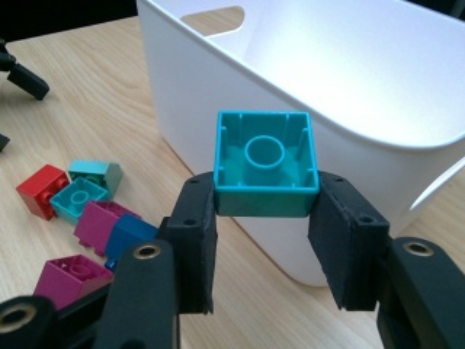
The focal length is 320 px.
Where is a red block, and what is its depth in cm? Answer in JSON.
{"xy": [48, 179], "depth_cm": 24.9}
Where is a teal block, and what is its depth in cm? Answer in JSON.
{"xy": [265, 175], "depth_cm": 9.8}
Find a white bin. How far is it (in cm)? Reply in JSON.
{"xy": [409, 82], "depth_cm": 26.9}
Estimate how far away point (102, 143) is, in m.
0.328
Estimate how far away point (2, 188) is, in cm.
27.8
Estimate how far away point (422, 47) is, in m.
0.251
